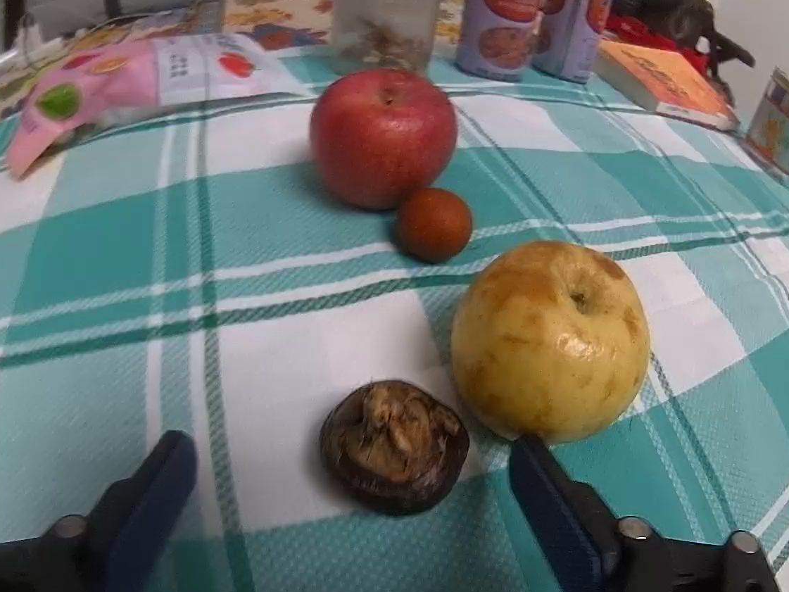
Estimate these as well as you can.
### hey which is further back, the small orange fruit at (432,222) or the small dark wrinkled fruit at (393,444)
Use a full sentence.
When the small orange fruit at (432,222) and the small dark wrinkled fruit at (393,444) are compared by camera distance, the farther is the small orange fruit.

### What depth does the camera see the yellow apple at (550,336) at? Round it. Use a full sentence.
In this image, the depth of the yellow apple at (550,336) is roughly 10 centimetres.

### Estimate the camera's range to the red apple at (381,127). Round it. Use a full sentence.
The red apple at (381,127) has a depth from the camera of 16 centimetres.

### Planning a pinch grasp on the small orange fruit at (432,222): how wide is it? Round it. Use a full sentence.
From the image, the width of the small orange fruit at (432,222) is estimated at 3 centimetres.

